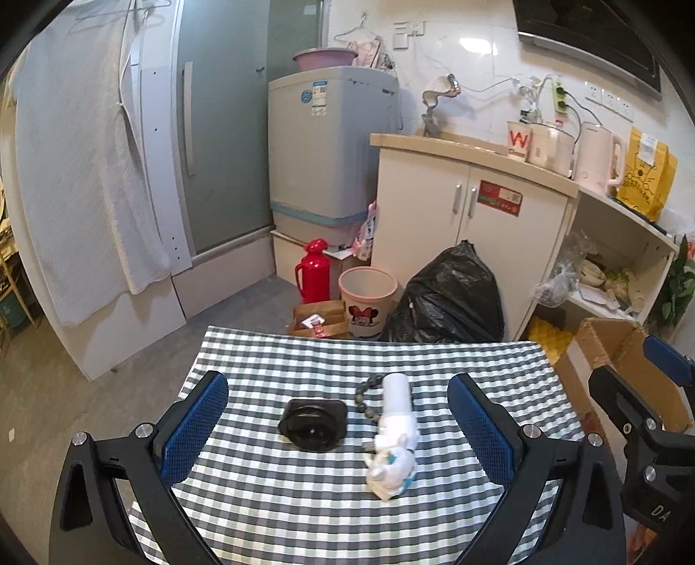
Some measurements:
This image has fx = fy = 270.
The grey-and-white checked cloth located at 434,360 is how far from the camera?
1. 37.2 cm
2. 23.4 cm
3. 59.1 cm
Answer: 1.
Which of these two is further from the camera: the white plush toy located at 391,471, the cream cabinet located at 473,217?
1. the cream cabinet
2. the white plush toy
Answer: 1.
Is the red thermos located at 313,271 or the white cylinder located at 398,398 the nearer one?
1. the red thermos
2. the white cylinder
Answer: 2.
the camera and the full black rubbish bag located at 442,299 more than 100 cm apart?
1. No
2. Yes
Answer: 1.
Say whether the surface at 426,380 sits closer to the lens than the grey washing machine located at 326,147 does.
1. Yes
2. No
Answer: 1.
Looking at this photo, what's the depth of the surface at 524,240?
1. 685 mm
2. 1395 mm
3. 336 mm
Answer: 1.
